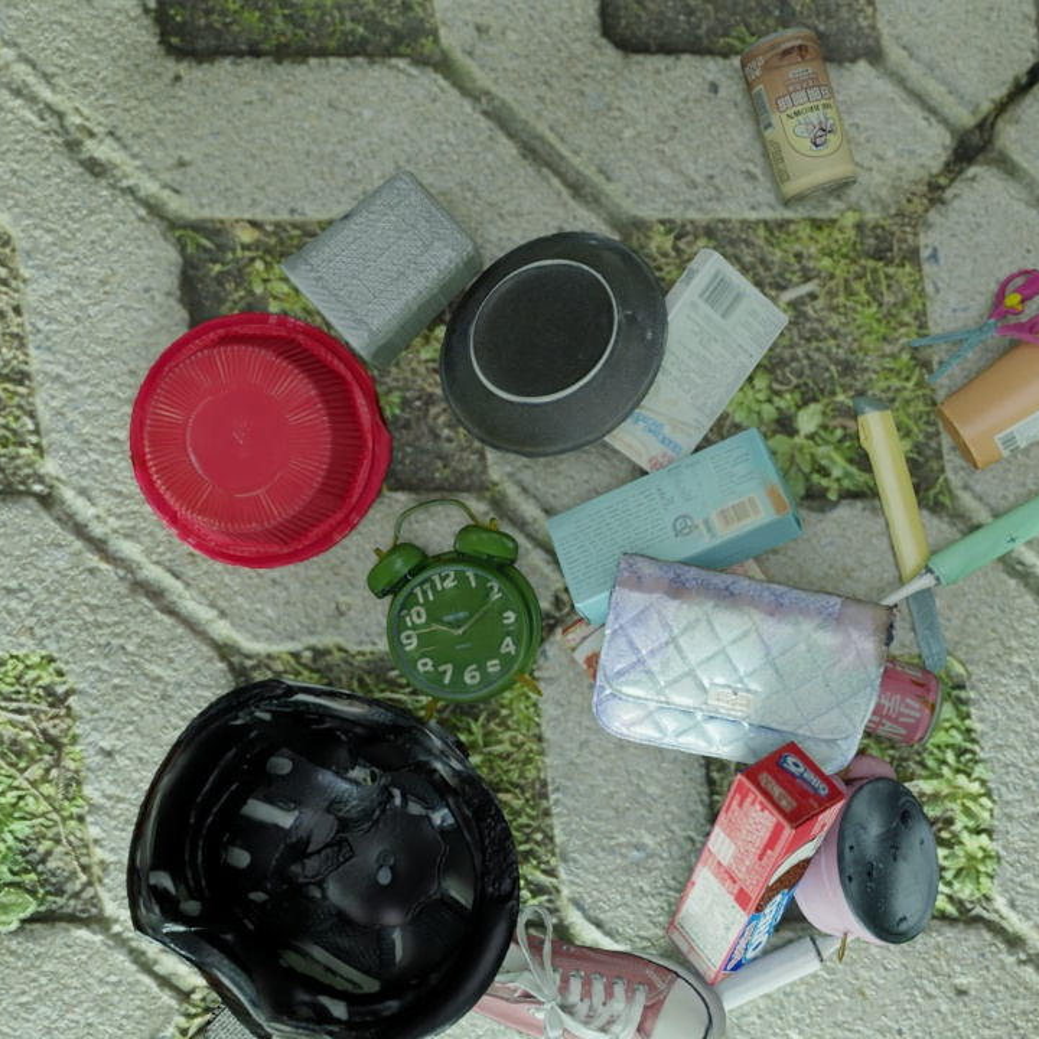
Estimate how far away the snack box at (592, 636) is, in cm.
99.7
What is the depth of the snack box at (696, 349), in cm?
97.2
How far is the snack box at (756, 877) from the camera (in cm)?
92.7
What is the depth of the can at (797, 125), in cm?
97.0
